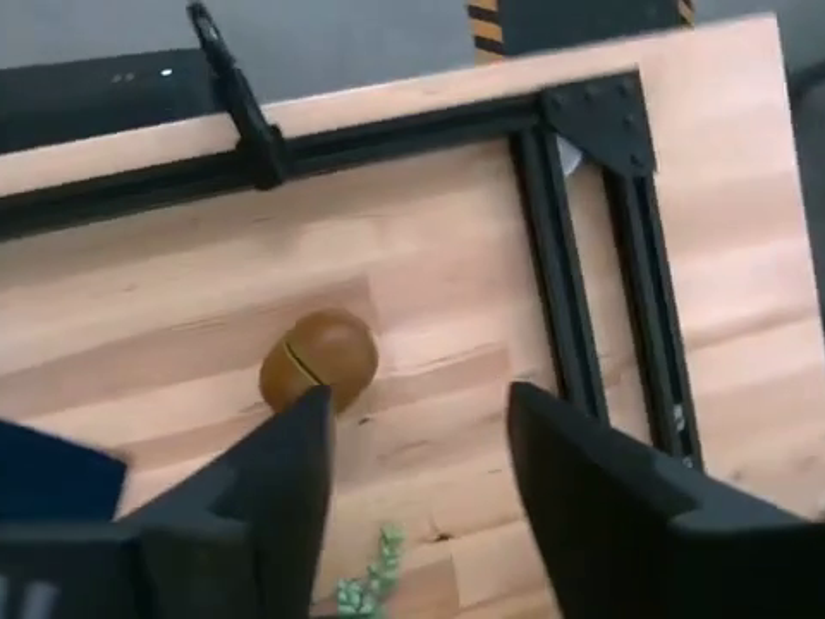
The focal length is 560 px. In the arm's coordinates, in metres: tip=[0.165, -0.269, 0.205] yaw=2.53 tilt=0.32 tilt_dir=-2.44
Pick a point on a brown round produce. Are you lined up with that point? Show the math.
Brown round produce: at (318, 360)
Where the gripper would land: (366, 329)
Offset right in the image ≈ -0.025 m
Offset up in the image ≈ -0.014 m
Image right, in the arm's axes = (cos(yaw), sin(yaw)) = (cos(2.53), sin(2.53)) = (-0.819, 0.574)
Image up, in the arm's axes = (-sin(yaw), cos(yaw)) = (-0.574, -0.819)
Move = offset right * image right + offset up * image up = -0.025 * (-0.819, 0.574) + (-0.014) * (-0.574, -0.819) = (0.029, -0.003) m
New position = tip + move = (0.165, -0.269) + (0.029, -0.003) = (0.194, -0.272) m
Distance to move = sqrt(0.029^2 + (-0.003)^2) = 0.029 m
Lined up (within 0.02 m)? 0.029 >= 0.02, so no
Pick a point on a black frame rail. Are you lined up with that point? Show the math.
Black frame rail: at (569, 258)
Where the gripper would land: (366, 329)
Offset right in the image ≈ 0.122 m
Offset up in the image ≈ 0.039 m
Image right, in the arm's axes = (cos(yaw), sin(yaw)) = (cos(2.53), sin(2.53)) = (-0.819, 0.574)
Image up, in the arm's axes = (-sin(yaw), cos(yaw)) = (-0.574, -0.819)
Move = offset right * image right + offset up * image up = 0.122 * (-0.819, 0.574) + 0.039 * (-0.574, -0.819) = (-0.122, 0.038) m
New position = tip + move = (0.165, -0.269) + (-0.122, 0.038) = (0.043, -0.231) m
Distance to move = sqrt((-0.122)^2 + 0.038^2) = 0.128 m
Lined up (within 0.02 m)? 0.128 >= 0.02, so no
